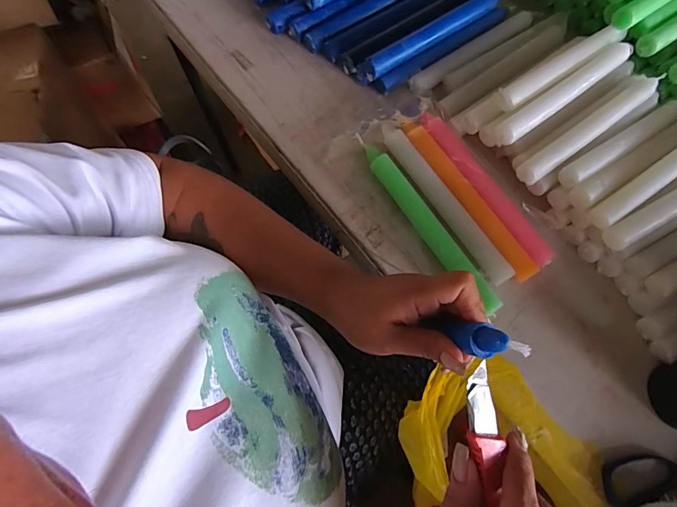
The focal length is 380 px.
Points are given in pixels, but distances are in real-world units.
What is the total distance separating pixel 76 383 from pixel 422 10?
0.50 m

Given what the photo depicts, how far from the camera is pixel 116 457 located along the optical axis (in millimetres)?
179

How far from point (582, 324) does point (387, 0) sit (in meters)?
0.42

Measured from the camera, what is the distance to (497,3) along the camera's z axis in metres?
0.46

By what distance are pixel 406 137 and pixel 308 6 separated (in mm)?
200

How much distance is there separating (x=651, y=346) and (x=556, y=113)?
0.814ft

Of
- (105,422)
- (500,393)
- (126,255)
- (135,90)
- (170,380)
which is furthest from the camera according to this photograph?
(135,90)

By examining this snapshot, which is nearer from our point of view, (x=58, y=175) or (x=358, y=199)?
(x=58, y=175)

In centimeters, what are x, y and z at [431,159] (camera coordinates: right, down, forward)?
(9.6, -9.6, 38.9)

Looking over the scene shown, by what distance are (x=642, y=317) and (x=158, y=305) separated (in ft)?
1.38

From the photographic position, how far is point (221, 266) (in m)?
0.28

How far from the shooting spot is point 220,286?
26.2 centimetres

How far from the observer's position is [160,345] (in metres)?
0.21

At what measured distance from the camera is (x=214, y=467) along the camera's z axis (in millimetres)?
208

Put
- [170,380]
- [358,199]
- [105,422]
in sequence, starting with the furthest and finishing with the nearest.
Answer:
[358,199] > [170,380] > [105,422]

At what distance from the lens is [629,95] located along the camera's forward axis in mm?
382

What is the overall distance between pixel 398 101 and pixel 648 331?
34.5cm

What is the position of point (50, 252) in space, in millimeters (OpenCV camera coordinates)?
(-146, 0, 206)

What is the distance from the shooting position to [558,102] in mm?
378

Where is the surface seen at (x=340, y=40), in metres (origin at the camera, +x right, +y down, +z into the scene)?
(0.004, -0.244, 0.440)

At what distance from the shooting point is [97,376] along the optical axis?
0.19m

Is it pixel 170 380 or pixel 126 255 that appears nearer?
pixel 170 380
